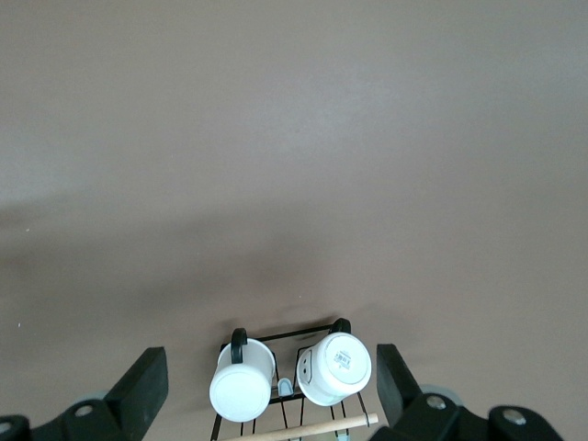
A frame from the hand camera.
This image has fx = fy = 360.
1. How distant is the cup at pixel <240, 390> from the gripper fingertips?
around 14.6 in
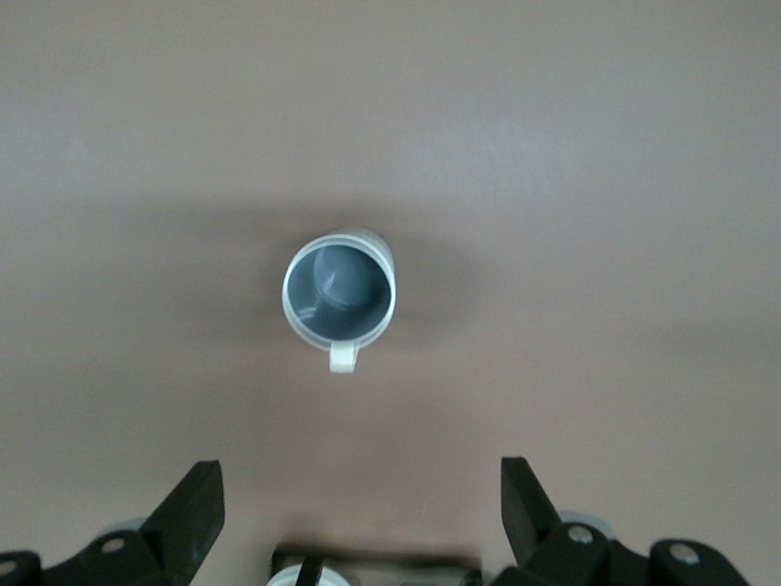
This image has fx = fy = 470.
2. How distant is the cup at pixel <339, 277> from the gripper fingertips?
around 10.8 in
